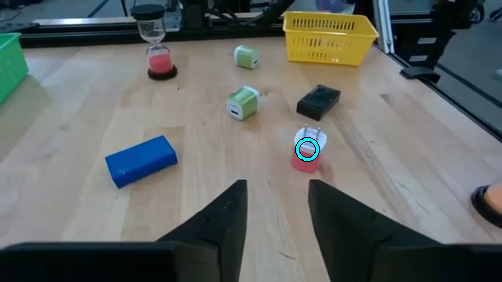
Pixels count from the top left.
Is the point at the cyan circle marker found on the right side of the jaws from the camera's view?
yes
